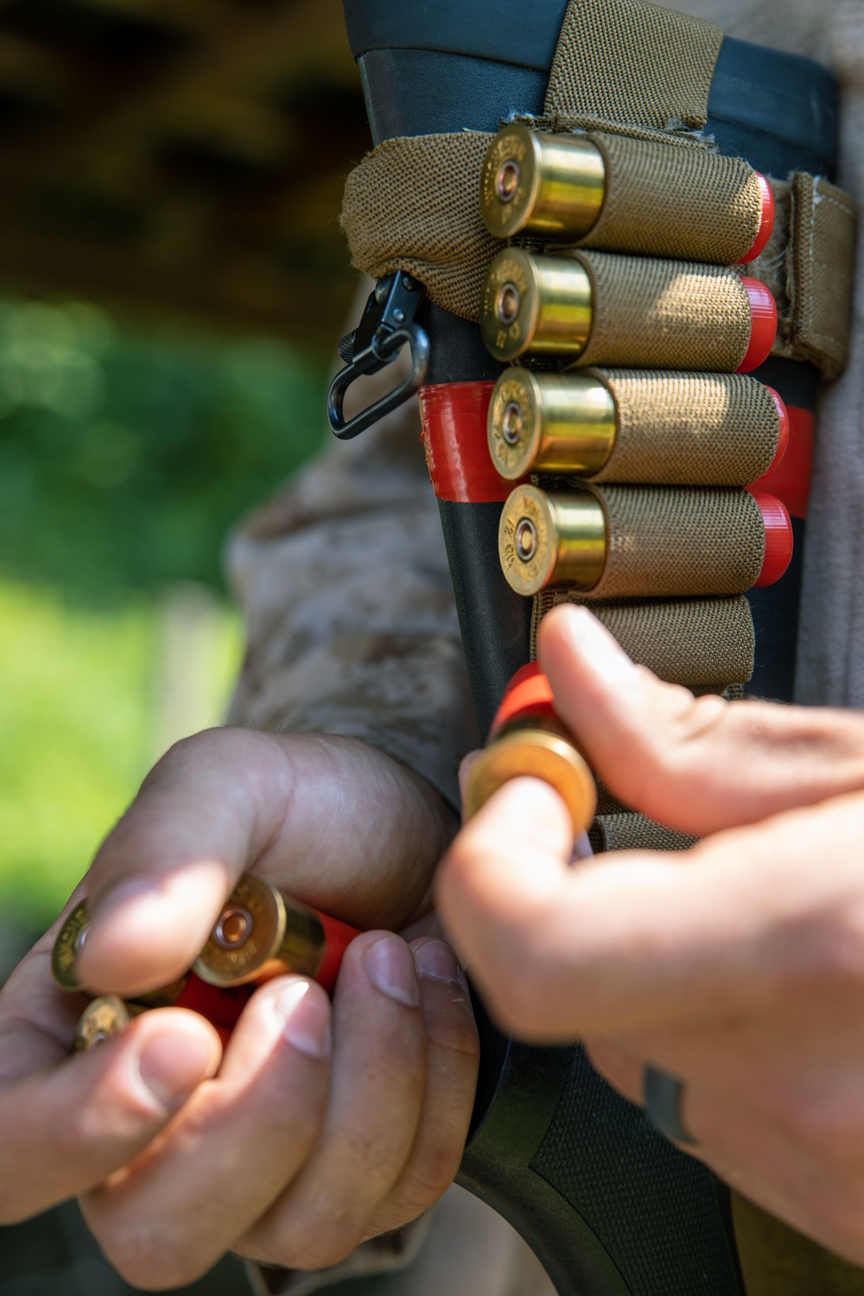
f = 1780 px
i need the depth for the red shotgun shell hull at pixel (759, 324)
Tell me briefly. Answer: About 36.3 cm from the camera.
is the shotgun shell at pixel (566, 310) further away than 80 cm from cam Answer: no
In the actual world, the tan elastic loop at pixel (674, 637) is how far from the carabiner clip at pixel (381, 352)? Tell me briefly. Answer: Looks like 8.2 cm.
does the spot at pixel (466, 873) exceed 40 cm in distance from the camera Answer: no
